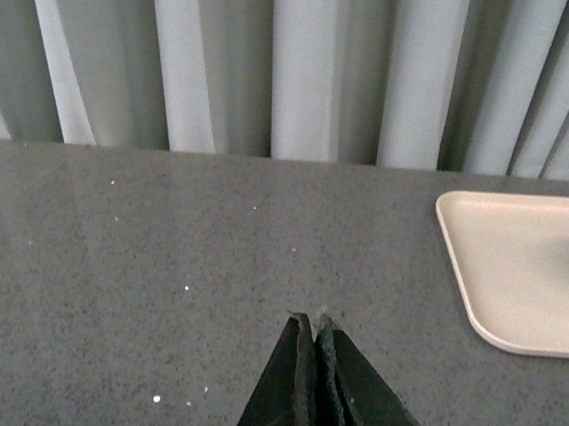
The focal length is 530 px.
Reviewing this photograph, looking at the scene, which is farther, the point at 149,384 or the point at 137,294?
the point at 137,294

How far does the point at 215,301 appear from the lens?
0.430 m

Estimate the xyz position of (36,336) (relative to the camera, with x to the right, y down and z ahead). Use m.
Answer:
(-0.187, 0.093, 0.389)

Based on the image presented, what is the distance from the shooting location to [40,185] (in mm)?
577

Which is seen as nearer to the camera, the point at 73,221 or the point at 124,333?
the point at 124,333

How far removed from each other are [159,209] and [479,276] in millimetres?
314

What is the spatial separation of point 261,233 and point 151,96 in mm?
262

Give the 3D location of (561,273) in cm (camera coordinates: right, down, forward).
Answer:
(24.6, 5.4, 48.2)

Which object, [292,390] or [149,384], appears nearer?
[292,390]

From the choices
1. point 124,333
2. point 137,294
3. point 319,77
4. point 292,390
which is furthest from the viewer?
point 319,77

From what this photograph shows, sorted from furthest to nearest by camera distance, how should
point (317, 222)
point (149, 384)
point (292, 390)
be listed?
point (317, 222)
point (149, 384)
point (292, 390)

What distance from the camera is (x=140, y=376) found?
363 millimetres

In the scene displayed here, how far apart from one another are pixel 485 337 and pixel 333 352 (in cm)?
35.5

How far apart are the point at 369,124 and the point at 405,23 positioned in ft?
0.430

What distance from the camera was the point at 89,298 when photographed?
426mm

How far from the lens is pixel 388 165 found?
2.126 feet

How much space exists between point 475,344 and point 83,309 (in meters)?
0.305

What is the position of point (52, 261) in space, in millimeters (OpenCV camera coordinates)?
(-207, 44, 465)

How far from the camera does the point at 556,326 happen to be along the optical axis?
42.3 cm

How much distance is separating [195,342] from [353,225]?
214 mm

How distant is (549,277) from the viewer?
477mm

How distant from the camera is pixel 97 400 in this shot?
345mm

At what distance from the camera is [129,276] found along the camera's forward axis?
45.3 centimetres
